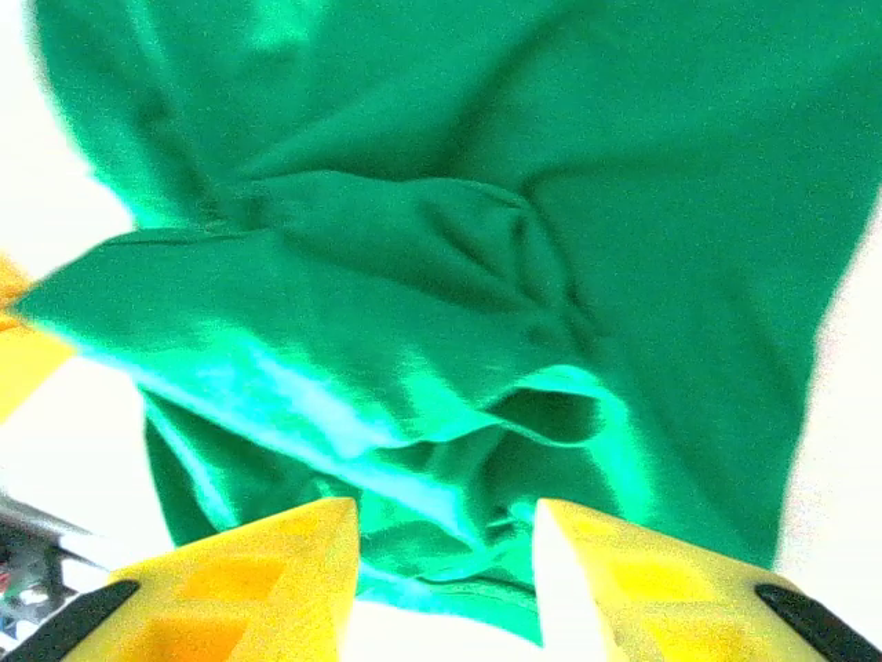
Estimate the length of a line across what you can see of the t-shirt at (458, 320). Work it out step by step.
True size ≈ 22.9 cm
Opposite edges: (32, 320), (819, 320)
Size in the image = 819 − 32 = 787 px
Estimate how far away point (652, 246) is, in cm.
18.3
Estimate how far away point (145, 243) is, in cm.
15.3
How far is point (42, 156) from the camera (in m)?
0.322
